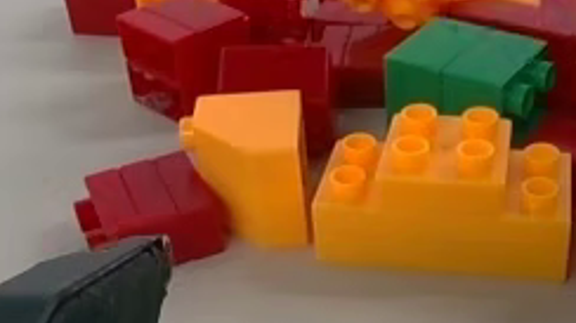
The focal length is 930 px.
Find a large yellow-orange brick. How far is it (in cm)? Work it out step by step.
Pixel: (244, 137)
Opposite edges: (239, 96), (248, 239)
Size in the image = sqrt((248 - 239)^2 + (239 - 96)^2) = 143 px
True size ≈ 3.6 cm
Distance = focal length * true size / size in the image = 930 * 3.6 / 143 = 23.4 cm
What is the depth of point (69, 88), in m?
0.31
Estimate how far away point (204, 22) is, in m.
0.28
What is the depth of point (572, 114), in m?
0.27
